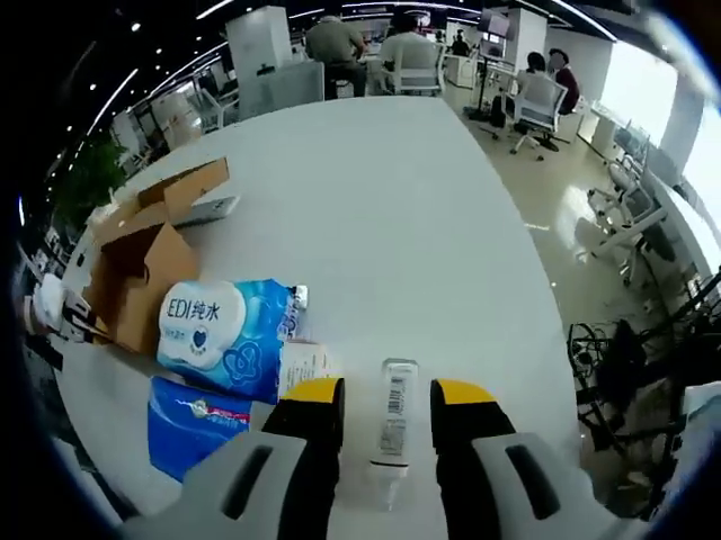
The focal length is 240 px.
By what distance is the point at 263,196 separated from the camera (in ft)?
1.157

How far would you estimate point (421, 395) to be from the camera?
183 millimetres

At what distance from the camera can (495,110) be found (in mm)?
2185

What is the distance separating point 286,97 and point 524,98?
2176 mm

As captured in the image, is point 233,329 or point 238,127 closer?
point 233,329

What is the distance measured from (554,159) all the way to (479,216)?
294.5cm

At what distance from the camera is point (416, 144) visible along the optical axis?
0.416 m

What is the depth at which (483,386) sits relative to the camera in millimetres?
181

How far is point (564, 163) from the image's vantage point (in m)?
1.957

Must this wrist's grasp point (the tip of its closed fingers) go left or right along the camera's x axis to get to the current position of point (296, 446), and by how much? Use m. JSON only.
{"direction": "left", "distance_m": 0.035}

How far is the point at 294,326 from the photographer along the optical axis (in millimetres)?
216

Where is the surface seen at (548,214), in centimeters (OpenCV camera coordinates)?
(134.4, -48.7, 146.6)

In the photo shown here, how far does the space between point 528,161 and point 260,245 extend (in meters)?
2.650

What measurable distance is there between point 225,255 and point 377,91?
2.519m

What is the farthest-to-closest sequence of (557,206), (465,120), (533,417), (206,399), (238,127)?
(465,120) > (557,206) > (238,127) > (533,417) > (206,399)

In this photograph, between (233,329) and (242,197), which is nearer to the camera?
(233,329)

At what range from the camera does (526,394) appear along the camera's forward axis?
170 mm

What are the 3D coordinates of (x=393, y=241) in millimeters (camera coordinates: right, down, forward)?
(20, -41, 276)

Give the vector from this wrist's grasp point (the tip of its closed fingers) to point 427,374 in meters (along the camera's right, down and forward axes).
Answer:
(0.033, 0.030, 0.065)

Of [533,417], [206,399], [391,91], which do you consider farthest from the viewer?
[391,91]

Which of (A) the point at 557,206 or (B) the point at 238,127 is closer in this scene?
(B) the point at 238,127

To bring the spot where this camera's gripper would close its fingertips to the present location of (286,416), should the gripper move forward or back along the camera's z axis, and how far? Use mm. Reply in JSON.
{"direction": "back", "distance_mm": 58}

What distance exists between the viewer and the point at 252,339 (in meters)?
0.164

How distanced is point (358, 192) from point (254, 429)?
1.033 feet

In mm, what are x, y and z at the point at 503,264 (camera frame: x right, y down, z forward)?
(148, -13, 250)

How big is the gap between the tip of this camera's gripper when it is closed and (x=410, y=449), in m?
0.093

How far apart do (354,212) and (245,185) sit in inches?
9.96
